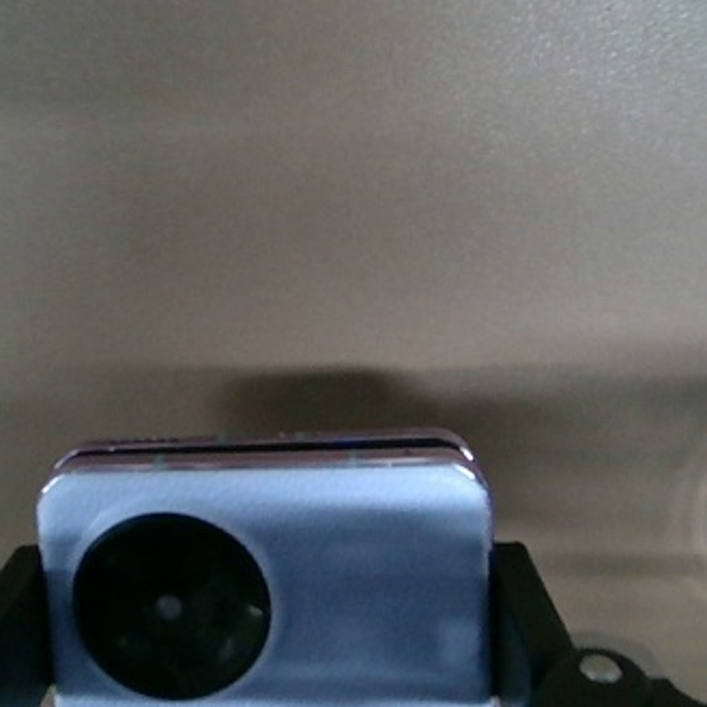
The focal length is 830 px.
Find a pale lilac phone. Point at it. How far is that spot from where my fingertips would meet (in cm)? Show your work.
Where the fingertips would meet: at (273, 568), depth ≈ 16.4 cm
Pale lilac phone: at (263, 596), depth ≈ 13.6 cm
Ahead = object depth − fingertip depth = 13.6 − 16.4 = -2.8 cm
Right of the fingertips ≈ 0.0 cm
Down from the fingertips ≈ -0.5 cm
Total distance = √(ahead² + right² + down²) = √((-2.8)² + 0.0² + (-0.5)²) = 2.8 cm
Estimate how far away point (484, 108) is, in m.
0.159
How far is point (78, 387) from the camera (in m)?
0.182
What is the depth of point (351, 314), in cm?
17.3
